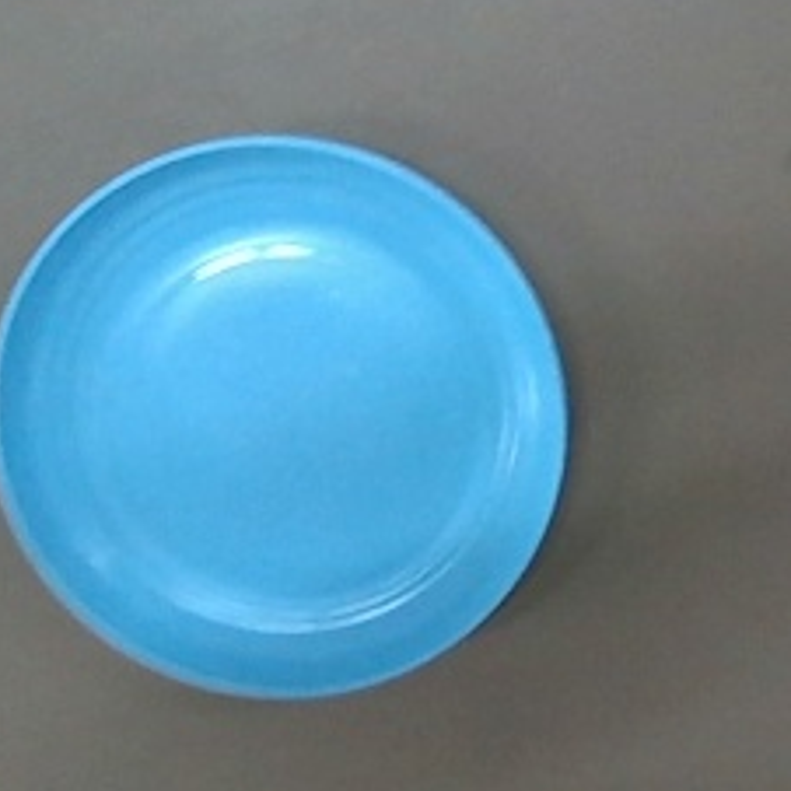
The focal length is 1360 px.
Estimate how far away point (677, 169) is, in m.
0.477
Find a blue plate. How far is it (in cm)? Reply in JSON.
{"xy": [278, 407], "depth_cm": 48.1}
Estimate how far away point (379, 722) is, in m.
0.515
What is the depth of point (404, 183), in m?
0.450
